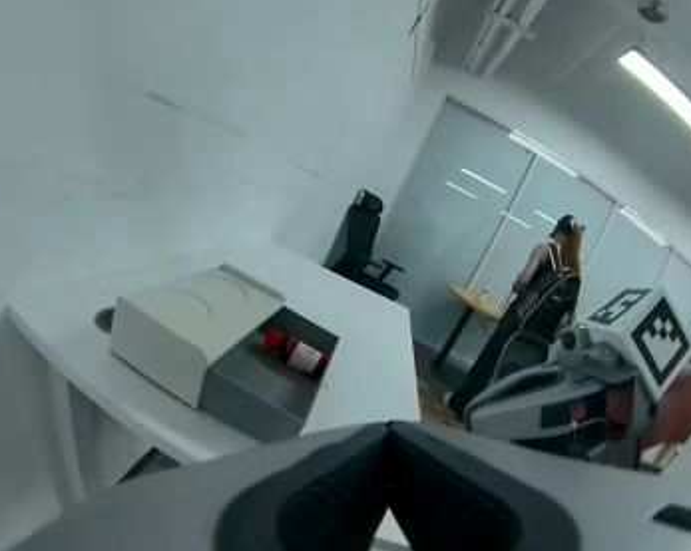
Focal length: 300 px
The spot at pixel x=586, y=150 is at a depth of 217 cm.
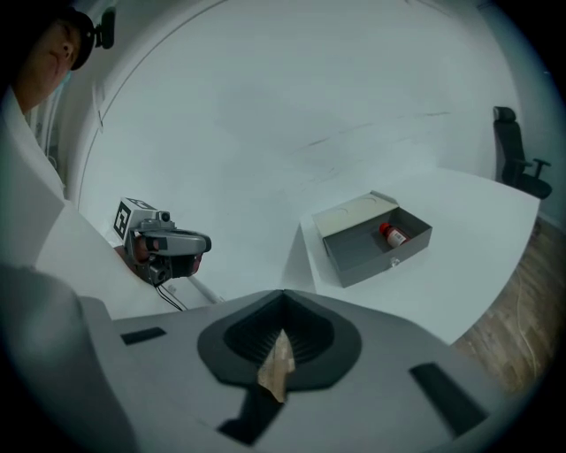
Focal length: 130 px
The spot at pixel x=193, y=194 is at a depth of 58 cm.
